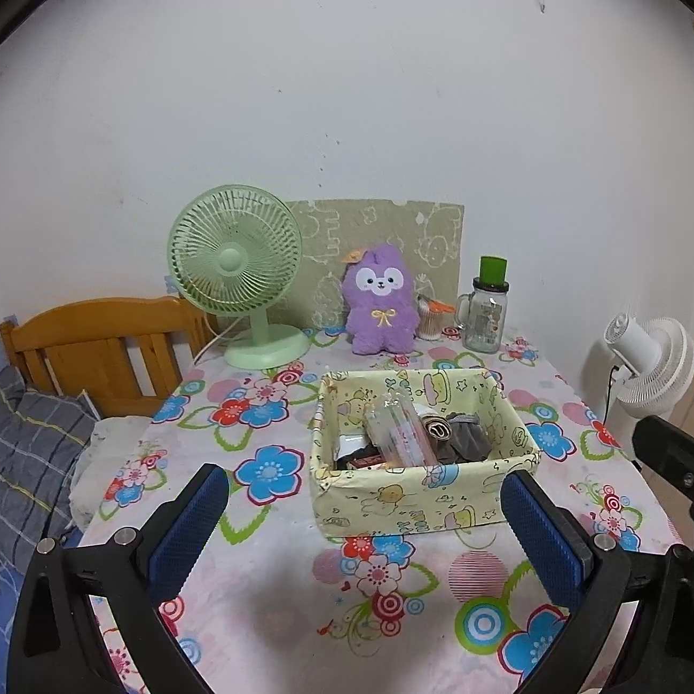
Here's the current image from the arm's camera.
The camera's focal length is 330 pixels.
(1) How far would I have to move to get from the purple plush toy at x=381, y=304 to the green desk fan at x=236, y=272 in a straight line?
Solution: 265 millimeters
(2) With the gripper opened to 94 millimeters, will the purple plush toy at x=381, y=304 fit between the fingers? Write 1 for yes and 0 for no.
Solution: 0
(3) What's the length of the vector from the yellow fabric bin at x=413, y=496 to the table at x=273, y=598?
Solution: 152 millimeters
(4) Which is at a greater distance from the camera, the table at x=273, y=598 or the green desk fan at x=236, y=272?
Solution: The green desk fan
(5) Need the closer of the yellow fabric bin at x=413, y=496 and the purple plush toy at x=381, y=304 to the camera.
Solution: The yellow fabric bin
